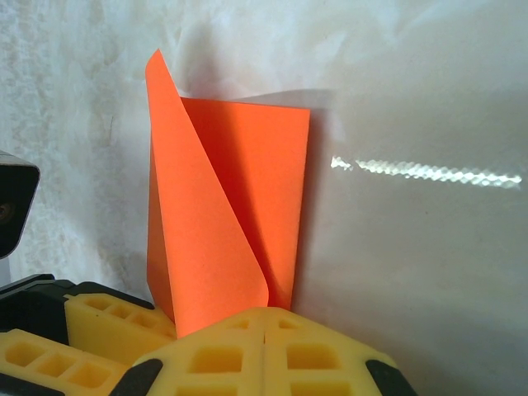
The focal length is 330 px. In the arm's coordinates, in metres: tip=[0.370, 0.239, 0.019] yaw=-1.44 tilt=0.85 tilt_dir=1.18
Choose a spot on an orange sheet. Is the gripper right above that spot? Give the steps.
Orange sheet: at (228, 160)
Going straight down, the gripper lands at: (287, 314)
Error right in the picture ≈ -0.017 m
Error up in the picture ≈ 0.048 m
Picture right, in the arm's axes = (cos(yaw), sin(yaw)) = (cos(-1.44), sin(-1.44)) = (0.130, -0.991)
Picture up, in the arm's axes = (-sin(yaw), cos(yaw)) = (0.991, 0.130)
Move = error right × picture right + error up × picture up = -0.017 × (0.130, -0.991) + 0.048 × (0.991, 0.130) = (0.045, 0.023) m
Target = tip + move = (0.370, 0.239) + (0.045, 0.023) = (0.415, 0.262) m
Length of the move = √(0.045² + 0.023²) = 0.051 m
Lined up (within 0.02 m)? 0.051 ≥ 0.02, so no
